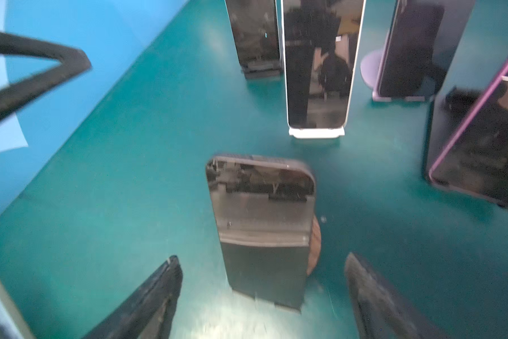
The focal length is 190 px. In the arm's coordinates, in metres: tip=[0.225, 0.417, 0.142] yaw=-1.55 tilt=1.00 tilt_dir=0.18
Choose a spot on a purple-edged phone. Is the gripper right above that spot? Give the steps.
Purple-edged phone: at (480, 140)
Going straight down, the gripper lands at: (277, 266)
Error right in the image: about 0.177 m
Error up in the image: about 0.085 m
Image right, in the arm's axes = (cos(yaw), sin(yaw)) = (cos(-1.55), sin(-1.55)) = (0.021, -1.000)
Image up, in the arm's axes = (-sin(yaw), cos(yaw)) = (1.000, 0.021)
Move = error right * image right + error up * image up = 0.177 * (0.021, -1.000) + 0.085 * (1.000, 0.021) = (0.089, -0.175) m
Goal = tip + move = (0.225, 0.417) + (0.089, -0.175) = (0.314, 0.242) m
Distance to move = sqrt(0.089^2 + (-0.175)^2) = 0.196 m
Lined up (within 0.02 m)? 0.196 >= 0.02, so no
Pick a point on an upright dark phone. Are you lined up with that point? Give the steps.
Upright dark phone: at (260, 223)
Going straight down, the gripper lands at: (277, 266)
Error right in the image: about -0.006 m
Error up in the image: about 0.025 m
Image right, in the arm's axes = (cos(yaw), sin(yaw)) = (cos(-1.55), sin(-1.55)) = (0.021, -1.000)
Image up, in the arm's axes = (-sin(yaw), cos(yaw)) = (1.000, 0.021)
Move = error right * image right + error up * image up = -0.006 * (0.021, -1.000) + 0.025 * (1.000, 0.021) = (0.025, 0.007) m
Goal = tip + move = (0.225, 0.417) + (0.025, 0.007) = (0.250, 0.424) m
Distance to move = sqrt(0.025^2 + 0.007^2) = 0.026 m
Lined up (within 0.02 m)? 0.026 >= 0.02, so no
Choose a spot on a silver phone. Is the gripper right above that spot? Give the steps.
Silver phone: at (318, 64)
Going straight down, the gripper lands at: (277, 266)
Error right in the image: about 0.057 m
Error up in the image: about 0.175 m
Image right, in the arm's axes = (cos(yaw), sin(yaw)) = (cos(-1.55), sin(-1.55)) = (0.021, -1.000)
Image up, in the arm's axes = (-sin(yaw), cos(yaw)) = (1.000, 0.021)
Move = error right * image right + error up * image up = 0.057 * (0.021, -1.000) + 0.175 * (1.000, 0.021) = (0.176, -0.053) m
Goal = tip + move = (0.225, 0.417) + (0.176, -0.053) = (0.401, 0.364) m
Distance to move = sqrt(0.176^2 + (-0.053)^2) = 0.184 m
Lined up (within 0.02 m)? 0.184 >= 0.02, so no
